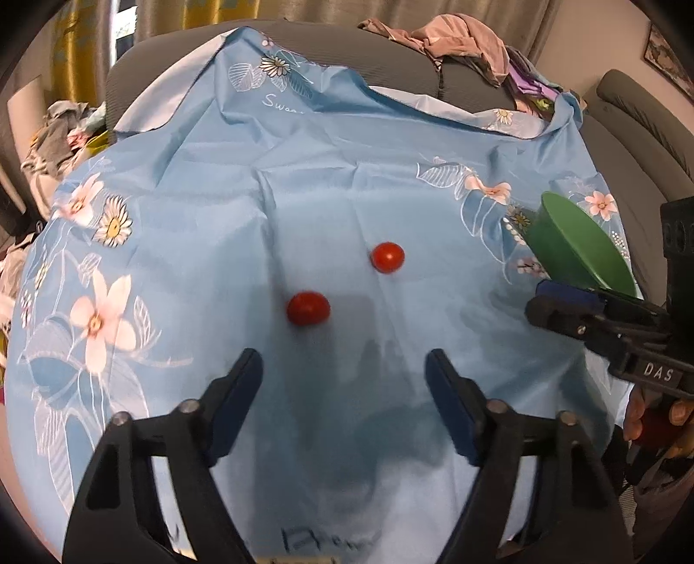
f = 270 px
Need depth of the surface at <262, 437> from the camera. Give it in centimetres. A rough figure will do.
About 14 cm from the camera.
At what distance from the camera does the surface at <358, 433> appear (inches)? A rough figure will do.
It's roughly 6 in from the lens.
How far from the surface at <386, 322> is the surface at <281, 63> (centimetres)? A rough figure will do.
About 47 cm, straight-line.
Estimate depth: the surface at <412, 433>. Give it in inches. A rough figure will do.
The camera is 6 in from the surface at <412, 433>.
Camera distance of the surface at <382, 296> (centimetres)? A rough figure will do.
About 22 cm from the camera.
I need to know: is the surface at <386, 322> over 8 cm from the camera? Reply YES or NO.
YES
